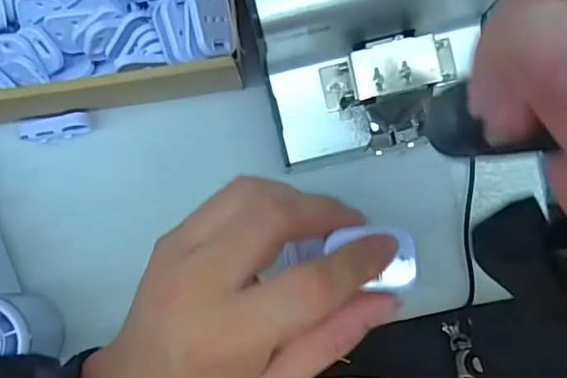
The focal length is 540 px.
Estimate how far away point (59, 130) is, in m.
0.356
